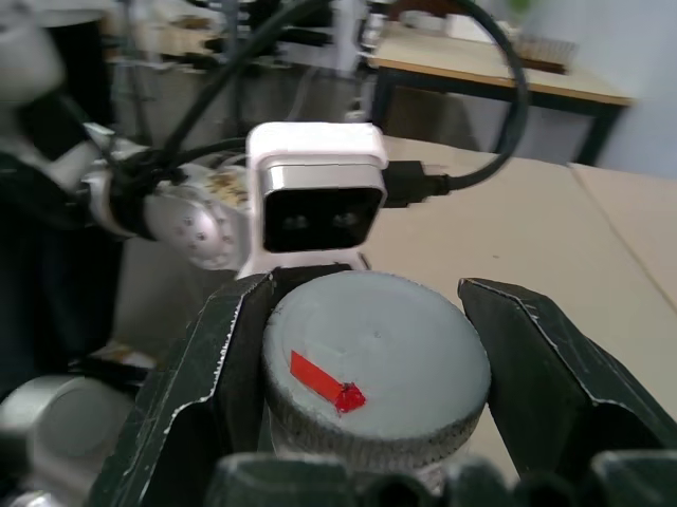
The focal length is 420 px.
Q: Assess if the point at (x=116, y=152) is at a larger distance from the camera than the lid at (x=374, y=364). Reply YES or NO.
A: YES
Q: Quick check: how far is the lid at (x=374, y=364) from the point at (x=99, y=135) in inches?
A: about 11.3 in
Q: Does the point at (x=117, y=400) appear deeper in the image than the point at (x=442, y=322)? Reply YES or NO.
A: YES
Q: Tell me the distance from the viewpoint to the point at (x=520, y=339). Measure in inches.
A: about 2.9 in
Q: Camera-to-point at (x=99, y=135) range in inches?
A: about 11.3 in
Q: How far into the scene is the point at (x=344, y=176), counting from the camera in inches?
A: about 5.6 in
